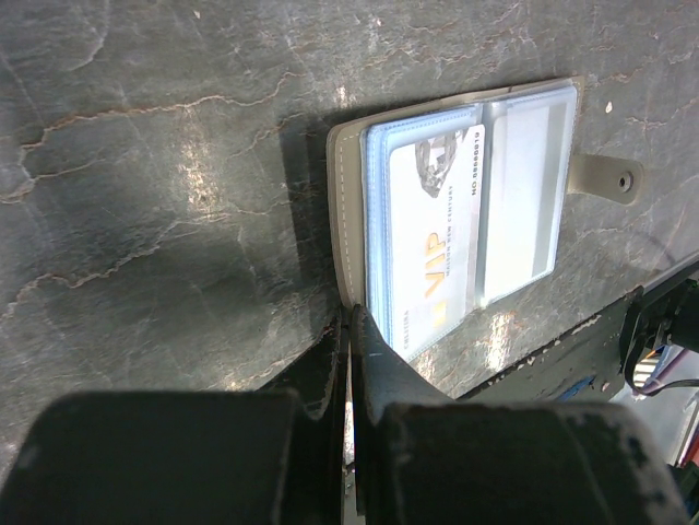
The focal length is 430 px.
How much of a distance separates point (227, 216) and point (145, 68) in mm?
43

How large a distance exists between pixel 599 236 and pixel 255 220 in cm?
25.0

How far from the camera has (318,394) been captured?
7.8 centimetres

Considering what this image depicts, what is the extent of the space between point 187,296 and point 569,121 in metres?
0.200

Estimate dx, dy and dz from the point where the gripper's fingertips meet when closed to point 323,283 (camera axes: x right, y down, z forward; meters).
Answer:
(-0.010, -0.012, 0.007)

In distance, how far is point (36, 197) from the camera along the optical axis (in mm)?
98

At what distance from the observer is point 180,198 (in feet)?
0.384

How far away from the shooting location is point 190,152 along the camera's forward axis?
0.115 metres

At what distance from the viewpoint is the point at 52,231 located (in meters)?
0.102

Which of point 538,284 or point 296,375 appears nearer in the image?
point 296,375

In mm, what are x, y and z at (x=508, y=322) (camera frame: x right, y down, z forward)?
(89, 34, 249)

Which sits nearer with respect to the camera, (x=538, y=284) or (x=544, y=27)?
(x=544, y=27)

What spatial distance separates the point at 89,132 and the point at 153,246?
3.2 cm

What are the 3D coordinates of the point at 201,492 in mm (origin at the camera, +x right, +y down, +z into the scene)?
(-11, 16, 29)

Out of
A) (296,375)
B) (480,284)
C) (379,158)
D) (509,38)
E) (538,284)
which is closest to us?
(296,375)

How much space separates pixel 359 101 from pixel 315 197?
1.38 inches

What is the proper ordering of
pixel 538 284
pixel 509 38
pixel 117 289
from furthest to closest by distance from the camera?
1. pixel 538 284
2. pixel 509 38
3. pixel 117 289

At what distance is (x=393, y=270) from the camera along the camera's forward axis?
0.531ft

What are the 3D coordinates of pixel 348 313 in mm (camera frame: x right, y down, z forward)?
(-2, 17, 144)

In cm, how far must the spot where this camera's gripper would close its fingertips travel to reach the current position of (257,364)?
3.6

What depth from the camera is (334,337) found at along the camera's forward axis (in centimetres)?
11.5

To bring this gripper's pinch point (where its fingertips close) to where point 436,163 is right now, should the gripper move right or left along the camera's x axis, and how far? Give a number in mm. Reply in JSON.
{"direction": "right", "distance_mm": 32}

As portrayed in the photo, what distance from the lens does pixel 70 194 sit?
101mm

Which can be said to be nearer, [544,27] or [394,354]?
[394,354]

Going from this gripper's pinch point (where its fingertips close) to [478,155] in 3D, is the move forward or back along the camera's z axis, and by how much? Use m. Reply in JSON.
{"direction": "forward", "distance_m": 0.028}

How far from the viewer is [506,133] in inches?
7.28

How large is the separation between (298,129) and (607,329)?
1.082ft
